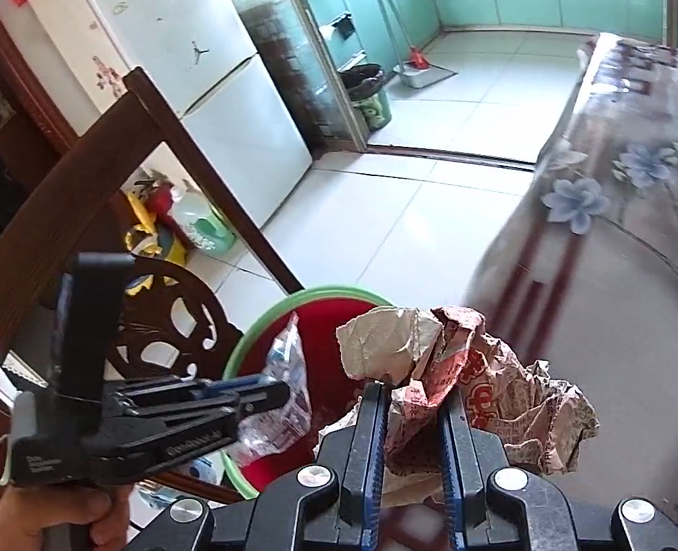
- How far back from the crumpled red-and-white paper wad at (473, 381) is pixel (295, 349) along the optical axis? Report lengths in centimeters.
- Taking the crumpled red-and-white paper wad at (473, 381) as the reference, pixel (295, 349) is farther away by 17.8 cm.
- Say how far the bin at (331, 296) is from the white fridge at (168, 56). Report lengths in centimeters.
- The segment joining the bin at (331, 296) and the white fridge at (168, 56) has a length of 123.8 cm.
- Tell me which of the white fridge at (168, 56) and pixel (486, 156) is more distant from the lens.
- Depth comparison of the white fridge at (168, 56) and pixel (486, 156): the farther is pixel (486, 156).
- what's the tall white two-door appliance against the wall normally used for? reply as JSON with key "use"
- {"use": "keeping food cold"}
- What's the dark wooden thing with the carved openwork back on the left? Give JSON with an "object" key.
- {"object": "chair"}
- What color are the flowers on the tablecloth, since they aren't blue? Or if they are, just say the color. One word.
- Blue
